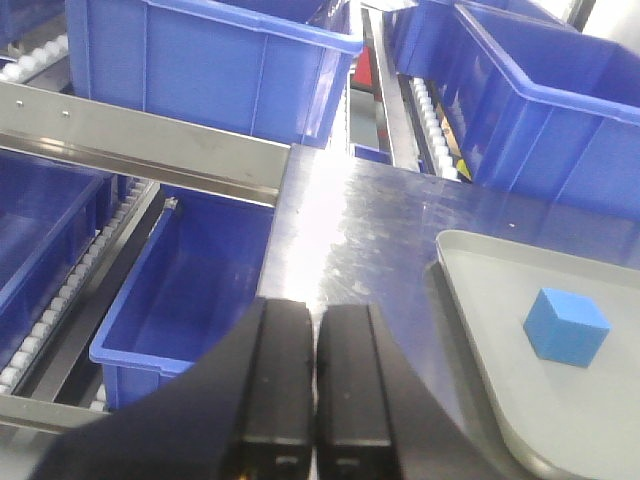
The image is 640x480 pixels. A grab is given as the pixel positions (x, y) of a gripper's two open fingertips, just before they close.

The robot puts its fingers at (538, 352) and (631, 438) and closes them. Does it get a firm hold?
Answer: No

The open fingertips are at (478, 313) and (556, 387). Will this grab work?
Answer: No

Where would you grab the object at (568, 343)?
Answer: [[505, 335], [608, 349]]

